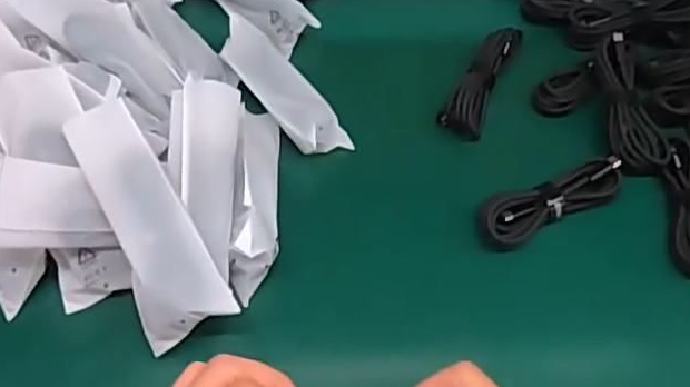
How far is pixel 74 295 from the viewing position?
1.391 feet

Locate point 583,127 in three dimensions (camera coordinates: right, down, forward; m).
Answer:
(0.190, -0.053, 0.534)

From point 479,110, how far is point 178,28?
0.253 metres

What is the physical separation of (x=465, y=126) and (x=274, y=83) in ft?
0.494

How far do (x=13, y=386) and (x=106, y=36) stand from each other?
0.245 metres

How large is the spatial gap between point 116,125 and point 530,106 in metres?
0.321

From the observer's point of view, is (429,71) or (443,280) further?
(429,71)

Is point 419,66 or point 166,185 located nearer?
point 166,185

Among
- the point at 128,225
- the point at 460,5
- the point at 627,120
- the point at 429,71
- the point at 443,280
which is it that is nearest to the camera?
the point at 128,225

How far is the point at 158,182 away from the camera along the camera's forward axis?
408 millimetres

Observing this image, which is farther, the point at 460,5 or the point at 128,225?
the point at 460,5

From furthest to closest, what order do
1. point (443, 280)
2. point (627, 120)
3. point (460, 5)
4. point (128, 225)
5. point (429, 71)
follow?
point (460, 5) → point (429, 71) → point (627, 120) → point (443, 280) → point (128, 225)

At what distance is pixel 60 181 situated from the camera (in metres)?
0.401

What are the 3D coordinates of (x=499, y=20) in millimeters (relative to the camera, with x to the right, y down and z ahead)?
(141, -158, 611)

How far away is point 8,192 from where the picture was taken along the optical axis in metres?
0.390

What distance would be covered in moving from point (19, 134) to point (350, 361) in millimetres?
255

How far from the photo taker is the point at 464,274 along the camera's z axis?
1.477 ft

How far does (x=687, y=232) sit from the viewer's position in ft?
1.518

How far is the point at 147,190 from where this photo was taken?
404 millimetres

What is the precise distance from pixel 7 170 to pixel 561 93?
1.300 feet

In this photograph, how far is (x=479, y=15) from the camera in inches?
24.25

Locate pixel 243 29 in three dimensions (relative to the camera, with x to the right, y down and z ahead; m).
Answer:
(-0.082, -0.132, 0.536)

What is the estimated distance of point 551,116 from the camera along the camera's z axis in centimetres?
54.0
